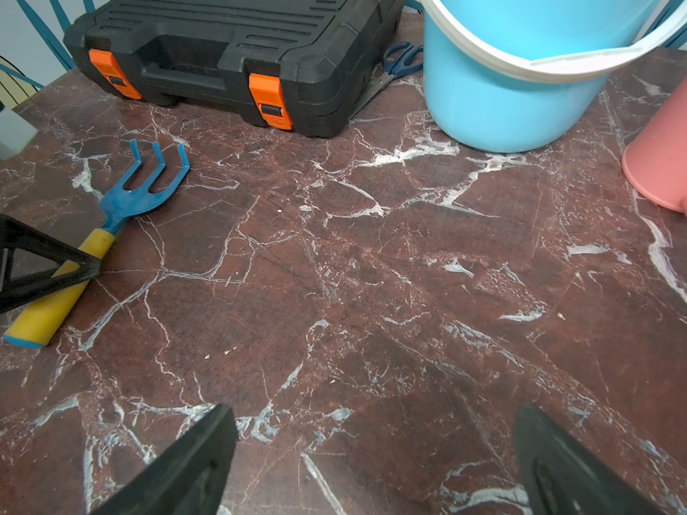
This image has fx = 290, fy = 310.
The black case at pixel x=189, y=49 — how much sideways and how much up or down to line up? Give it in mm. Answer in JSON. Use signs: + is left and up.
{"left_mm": 223, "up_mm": 138}
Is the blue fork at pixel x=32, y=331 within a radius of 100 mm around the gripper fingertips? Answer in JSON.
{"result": false}
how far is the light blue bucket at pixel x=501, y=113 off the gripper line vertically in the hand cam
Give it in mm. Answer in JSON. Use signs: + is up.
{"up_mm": 77}
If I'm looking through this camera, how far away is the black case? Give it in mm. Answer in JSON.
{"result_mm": 346}
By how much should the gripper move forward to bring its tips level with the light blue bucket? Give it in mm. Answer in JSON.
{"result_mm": 221}
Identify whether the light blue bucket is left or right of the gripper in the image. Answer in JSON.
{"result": "right"}
